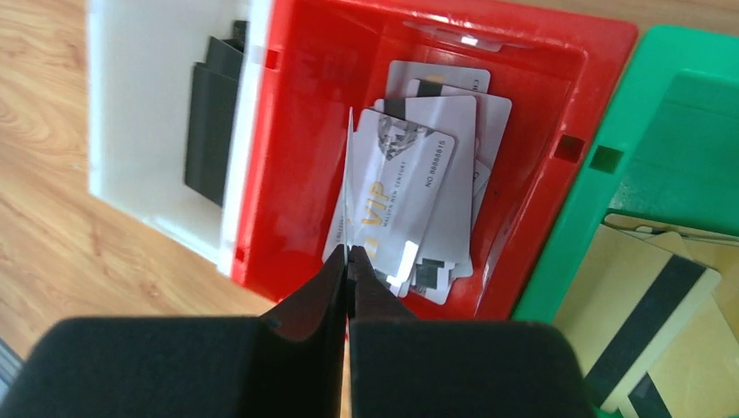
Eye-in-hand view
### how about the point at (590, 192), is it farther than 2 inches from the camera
Yep.

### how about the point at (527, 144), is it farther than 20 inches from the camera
Nope.

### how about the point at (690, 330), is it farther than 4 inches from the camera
Yep.

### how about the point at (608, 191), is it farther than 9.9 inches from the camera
Nope.

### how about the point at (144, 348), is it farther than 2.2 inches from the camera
Nope.

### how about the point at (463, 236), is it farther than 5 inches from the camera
Yep.

